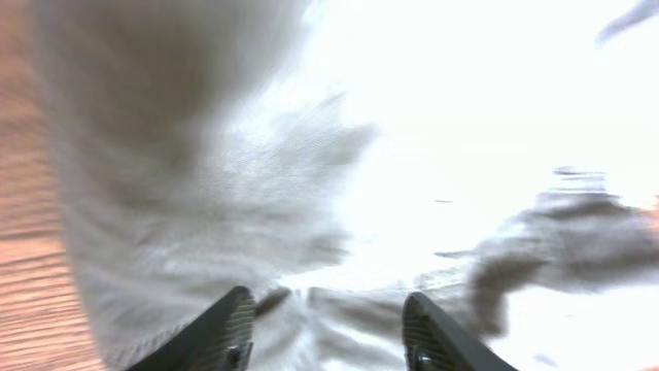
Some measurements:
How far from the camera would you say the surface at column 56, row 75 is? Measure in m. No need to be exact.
0.12 m
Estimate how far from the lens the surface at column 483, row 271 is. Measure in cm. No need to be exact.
19 cm
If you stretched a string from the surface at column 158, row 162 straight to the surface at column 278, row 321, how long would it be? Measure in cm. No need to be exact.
10 cm
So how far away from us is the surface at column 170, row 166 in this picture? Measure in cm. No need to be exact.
15 cm
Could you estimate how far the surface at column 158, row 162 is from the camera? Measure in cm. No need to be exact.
14 cm
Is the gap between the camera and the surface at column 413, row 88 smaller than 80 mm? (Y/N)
N
